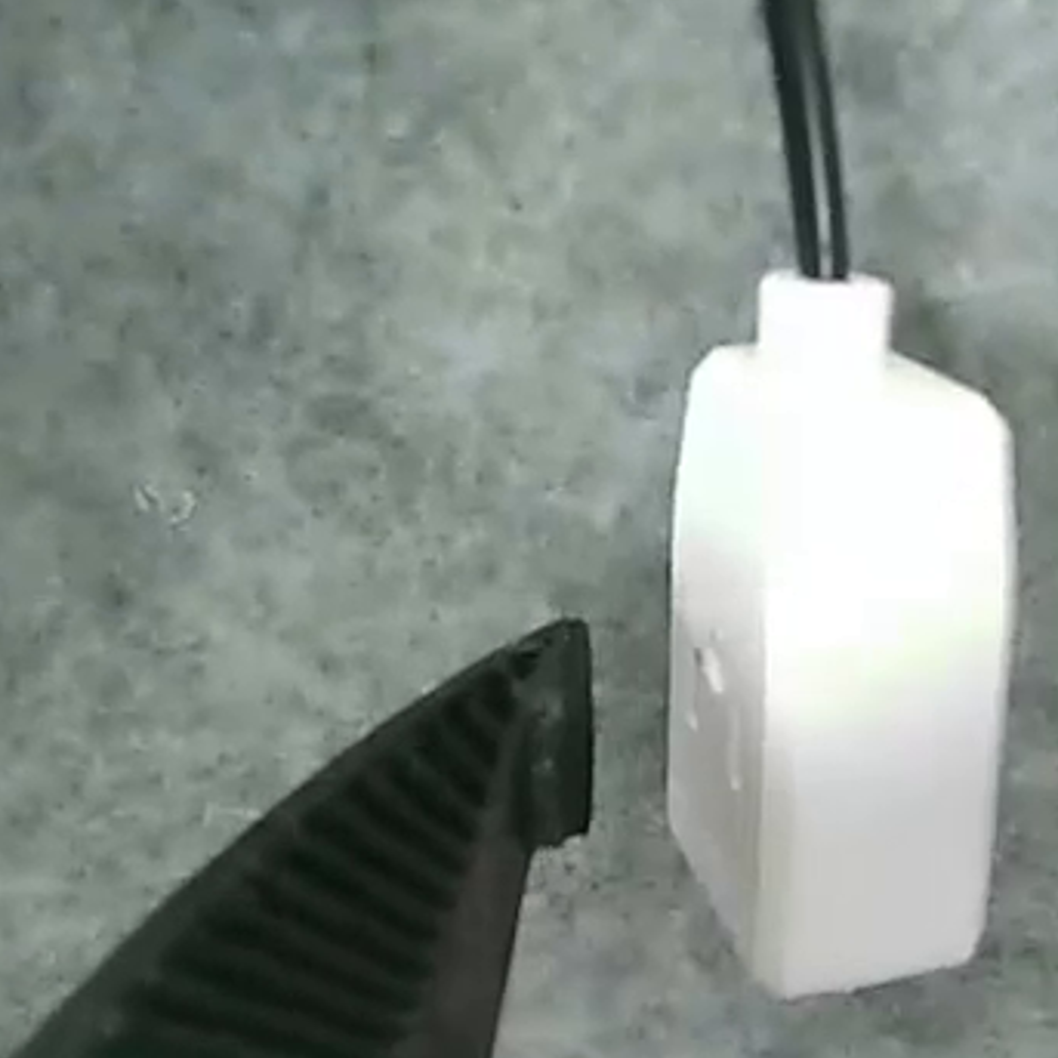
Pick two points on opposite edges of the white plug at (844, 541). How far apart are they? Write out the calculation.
True span ≈ 5.9 cm
Edge pixels: (834, 989), (851, 280)
Apparent span = sqrt((851 - 834)^2 + (989 - 280)^2) = 709 px
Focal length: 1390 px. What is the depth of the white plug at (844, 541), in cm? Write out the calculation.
Distance from the camera = focal length * true span / apparent span = 1390 * 5.9 / 709 = 11.6 cm
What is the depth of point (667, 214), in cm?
12.7
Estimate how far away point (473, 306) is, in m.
0.13
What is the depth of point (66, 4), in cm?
11.9
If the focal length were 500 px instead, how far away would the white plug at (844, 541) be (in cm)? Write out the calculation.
Distance from the camera = focal length * true span / apparent span = 500 * 5.9 / 709 = 4.2 cm
